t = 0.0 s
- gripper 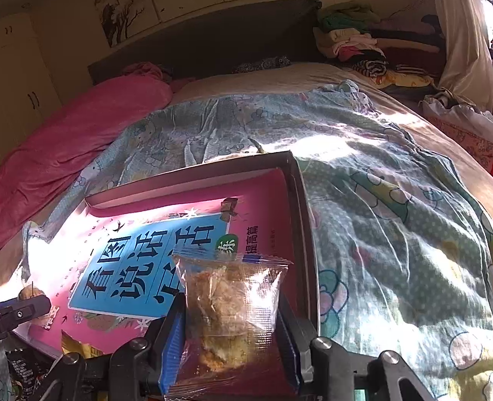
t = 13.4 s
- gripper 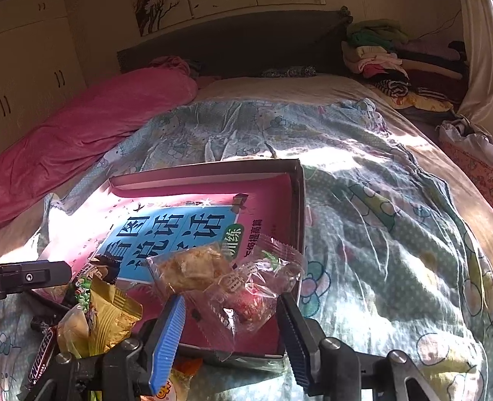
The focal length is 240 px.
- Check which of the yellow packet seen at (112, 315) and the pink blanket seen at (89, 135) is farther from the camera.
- the pink blanket
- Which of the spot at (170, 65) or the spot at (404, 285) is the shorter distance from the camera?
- the spot at (404, 285)
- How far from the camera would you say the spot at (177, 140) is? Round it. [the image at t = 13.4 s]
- around 0.51 meters
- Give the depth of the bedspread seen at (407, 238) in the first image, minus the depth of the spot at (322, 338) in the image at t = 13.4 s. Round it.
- 0.08 meters
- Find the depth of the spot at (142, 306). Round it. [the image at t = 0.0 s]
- around 0.16 meters
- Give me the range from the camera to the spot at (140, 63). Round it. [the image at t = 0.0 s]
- around 1.11 meters
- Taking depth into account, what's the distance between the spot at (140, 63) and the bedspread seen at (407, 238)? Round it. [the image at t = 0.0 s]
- around 1.47 meters
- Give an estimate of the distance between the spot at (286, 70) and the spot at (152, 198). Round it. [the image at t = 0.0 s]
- around 1.19 meters
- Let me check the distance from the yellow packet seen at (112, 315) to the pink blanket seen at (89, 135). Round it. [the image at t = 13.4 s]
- around 0.70 meters
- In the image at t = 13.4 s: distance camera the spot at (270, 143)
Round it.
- around 0.44 meters
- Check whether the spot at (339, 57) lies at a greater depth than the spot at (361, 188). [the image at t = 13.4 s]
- yes
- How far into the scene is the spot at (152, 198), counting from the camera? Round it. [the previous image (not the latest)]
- around 0.29 meters
